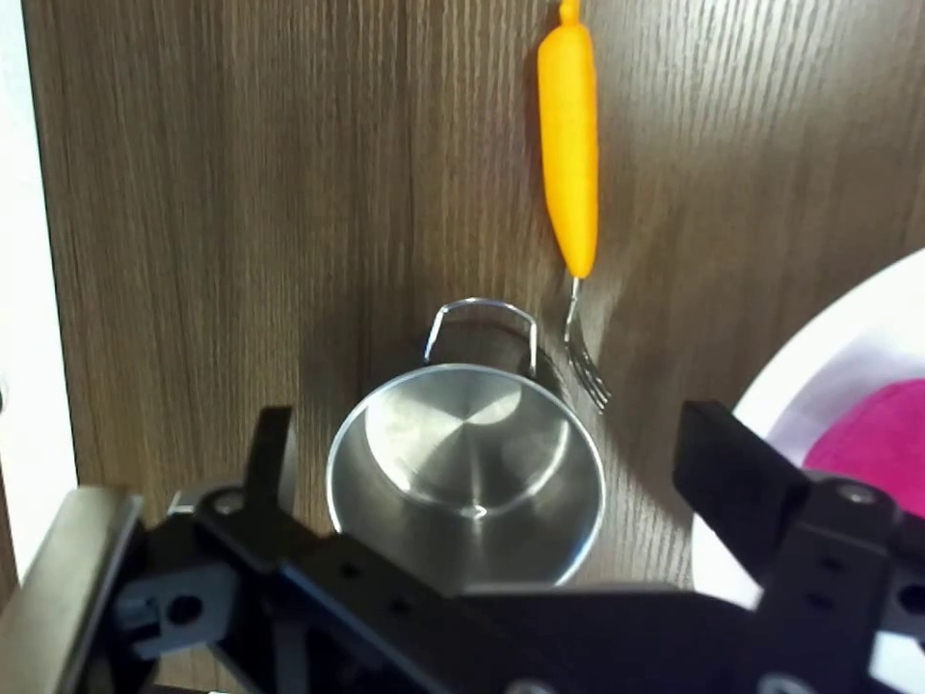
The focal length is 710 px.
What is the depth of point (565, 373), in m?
0.291
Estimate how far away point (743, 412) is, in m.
0.215
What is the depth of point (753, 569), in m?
0.133
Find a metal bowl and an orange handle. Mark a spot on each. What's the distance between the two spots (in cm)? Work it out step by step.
Metal bowl: pixel (463, 480), depth ~ 31.4 cm
Orange handle: pixel (566, 51), depth ~ 24.4 cm
Offset in the image plane ~ 16.3 cm
Depth offset = 31.4 - 24.4 = 7.0 cm
Total distance = sqrt(offset in the image plane**2 + depth offset**2) = sqrt(16.3**2 + 7.0**2) = 17.7 cm
